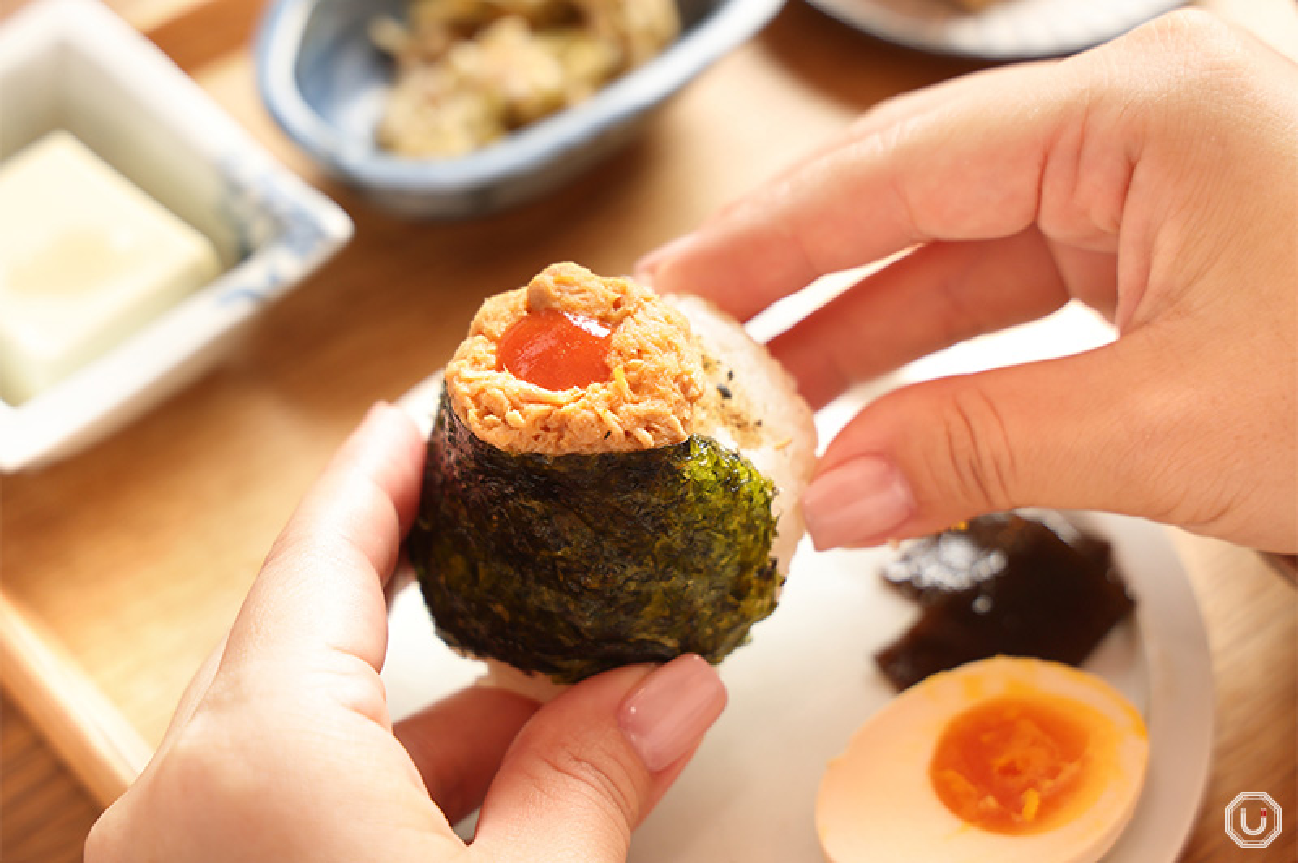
point [309, 586] depth (centimetres)	28.5
the shredded tuna flakes at [589, 409] camera range (centimetres)	27.8
Distance (point [309, 586], the shredded tuna flakes at [589, 409]) (centimetres)	5.5
